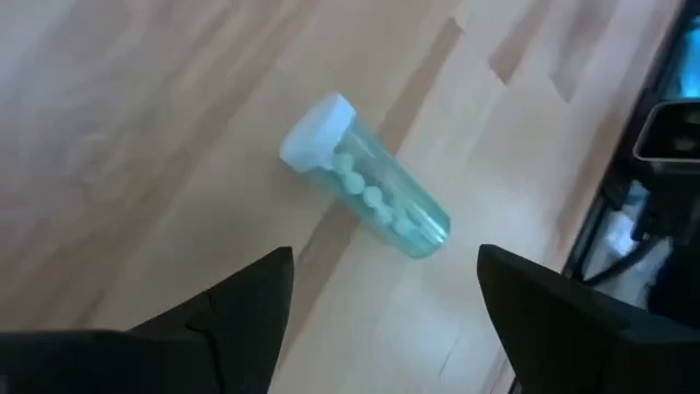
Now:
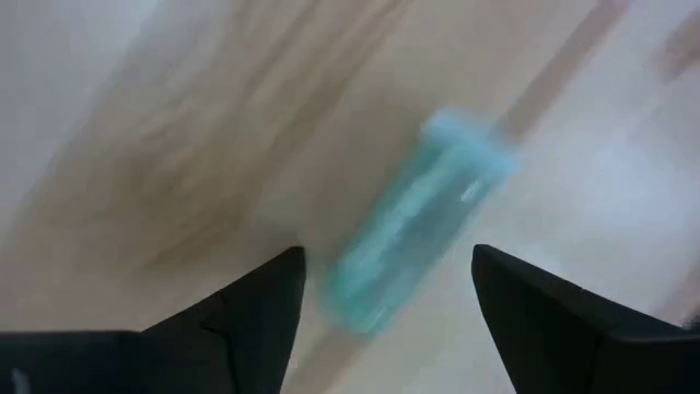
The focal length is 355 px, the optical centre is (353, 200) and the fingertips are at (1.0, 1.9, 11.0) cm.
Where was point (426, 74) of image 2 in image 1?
[324, 74]
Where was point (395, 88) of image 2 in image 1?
[300, 84]
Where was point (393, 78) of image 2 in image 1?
[298, 76]
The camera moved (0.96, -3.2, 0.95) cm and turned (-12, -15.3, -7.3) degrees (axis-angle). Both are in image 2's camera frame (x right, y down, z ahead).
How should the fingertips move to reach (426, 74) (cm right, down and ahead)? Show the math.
Match in image 1: (324, 74)
Lens distortion: small
Without the rotation = (324, 74) rotated by (12, 15.3, 7.3) degrees = (446, -19)
Shift in y = -19 - 74 = -93 px
Pixels from centre = -19 - 200 = -219 px
Depth = (focal length * move down - pixels from centre * move ahead) / shift = (355 * (-3.2) - (-219) * 0.95) / (-93) = (-1136 - (-208.05)) / (-93) = -927.95 / (-93) = 10.0 cm
Right of the camera = (x - centre x) * depth / focal length = (426 - 353) * 10.0 / 355 = 2.1 cm
Down from the camera = (y - centre y) * depth / focal length = (74 - 200) * 10.0 / 355 = -3.5 cm
From the fingertips = (right, down, depth) - fingertips = (2.1, -3.5, 10.0) - (1.0, 1.9, 11.0) = (1.1, -5.4, -1.0) cm
Is that point where the fingertips would close? no
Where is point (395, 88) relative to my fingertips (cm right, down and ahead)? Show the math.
Match in image 1: (300, 84)
Lens distortion: small
Without the rotation = (300, 84) rotated by (12, 15.3, 7.3) degrees = (417, -6)
Shift in y = -6 - 88 = -94 px
Pixels from centre = -6 - 200 = -206 px
Depth = (focal length * move down - pixels from centre * move ahead) / shift = (355 * (-3.2) - (-206) * 0.95) / (-94) = (-1136 - (-195.7)) / (-94) = -940.3 / (-94) = 10.0 cm
Right of the camera = (x - centre x) * depth / focal length = (395 - 353) * 10.0 / 355 = 1.2 cm
Down from the camera = (y - centre y) * depth / focal length = (88 - 200) * 10.0 / 355 = -3.2 cm
From the fingertips = (right, down, depth) - fingertips = (1.2, -3.2, 10.0) - (1.0, 1.9, 11.0) = (0.2, -5.1, -1.0) cm
Is that point where the fingertips would close? no
